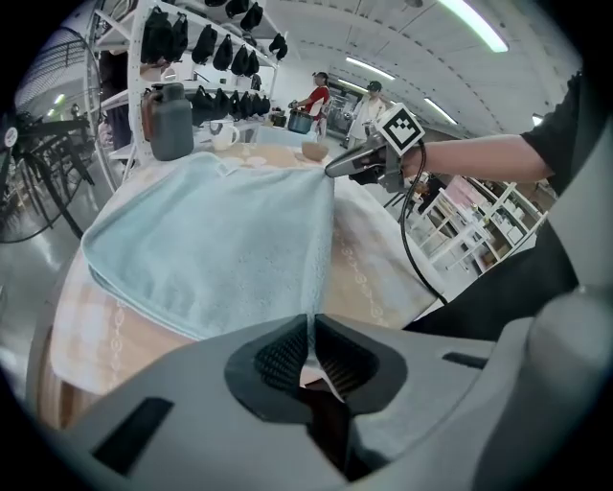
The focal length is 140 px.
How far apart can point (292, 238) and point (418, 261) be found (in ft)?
0.907

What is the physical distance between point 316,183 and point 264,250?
0.545 ft

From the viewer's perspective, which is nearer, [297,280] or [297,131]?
[297,280]

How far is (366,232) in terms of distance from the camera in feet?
0.934

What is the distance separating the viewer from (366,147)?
23.0cm

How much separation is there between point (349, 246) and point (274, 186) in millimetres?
172

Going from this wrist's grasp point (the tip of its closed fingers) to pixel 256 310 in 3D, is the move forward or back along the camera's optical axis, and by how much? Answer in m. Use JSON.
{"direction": "forward", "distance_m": 0.025}

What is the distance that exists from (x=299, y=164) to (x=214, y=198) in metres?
0.321

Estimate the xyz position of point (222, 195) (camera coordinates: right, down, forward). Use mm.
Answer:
(-143, -79, 214)

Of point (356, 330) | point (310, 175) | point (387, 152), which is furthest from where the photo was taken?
point (310, 175)

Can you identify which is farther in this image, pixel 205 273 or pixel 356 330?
pixel 205 273

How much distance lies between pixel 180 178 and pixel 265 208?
17.6 cm

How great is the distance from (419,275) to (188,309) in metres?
0.360

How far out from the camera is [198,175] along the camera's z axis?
22.2 cm

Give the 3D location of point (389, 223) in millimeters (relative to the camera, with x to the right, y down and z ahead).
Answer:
(206, -47, 336)

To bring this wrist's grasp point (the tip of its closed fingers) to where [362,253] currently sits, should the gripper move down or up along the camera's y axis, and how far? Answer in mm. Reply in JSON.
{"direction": "up", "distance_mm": 34}

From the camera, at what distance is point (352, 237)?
0.865 ft

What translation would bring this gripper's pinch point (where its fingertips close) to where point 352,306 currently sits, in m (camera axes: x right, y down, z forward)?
(0.050, 0.030, 0.064)

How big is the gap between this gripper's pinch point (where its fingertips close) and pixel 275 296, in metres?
0.055

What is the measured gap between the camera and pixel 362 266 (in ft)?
0.733

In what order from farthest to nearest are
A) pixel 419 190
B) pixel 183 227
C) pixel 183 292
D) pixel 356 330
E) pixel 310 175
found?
pixel 419 190
pixel 310 175
pixel 183 227
pixel 183 292
pixel 356 330

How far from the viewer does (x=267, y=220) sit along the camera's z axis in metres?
0.202

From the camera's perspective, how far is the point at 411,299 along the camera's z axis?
201 millimetres

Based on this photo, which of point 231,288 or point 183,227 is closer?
point 231,288

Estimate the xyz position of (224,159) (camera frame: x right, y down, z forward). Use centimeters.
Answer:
(-24.3, -24.2, 35.3)

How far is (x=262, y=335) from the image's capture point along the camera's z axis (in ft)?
0.238

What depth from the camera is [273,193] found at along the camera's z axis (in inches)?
9.35
